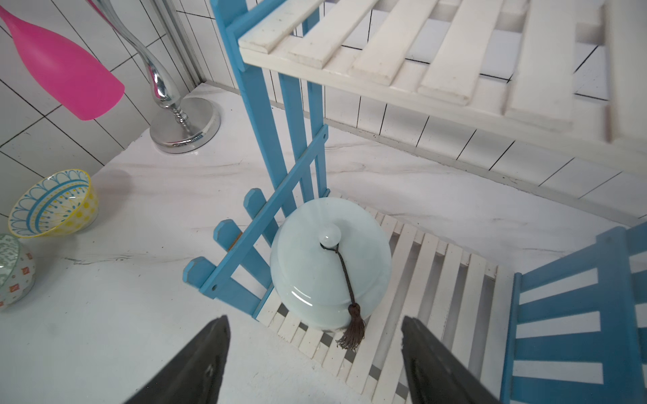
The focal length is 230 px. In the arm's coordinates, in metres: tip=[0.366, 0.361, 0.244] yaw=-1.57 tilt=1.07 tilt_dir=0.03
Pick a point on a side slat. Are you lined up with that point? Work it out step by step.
Side slat: at (540, 98)
Going straight down, the gripper lands at: (325, 357)
Offset right in the image ≈ 0.086 m
Offset up in the image ≈ 0.064 m
Image right, in the arm's axes = (cos(yaw), sin(yaw)) = (cos(-1.57), sin(-1.57)) = (0.001, -1.000)
Image up, in the arm's axes = (-sin(yaw), cos(yaw)) = (1.000, 0.001)
Move = offset right · image right + offset up · image up = 0.086 · (0.001, -1.000) + 0.064 · (1.000, 0.001) = (0.064, -0.086) m
New position = tip + move = (0.366, 0.361) + (0.064, -0.086) = (0.430, 0.275) m
Length of the move = √(0.064² + (-0.086)²) = 0.107 m
Lined up (within 0.02 m)? 0.107 ≥ 0.02, so no
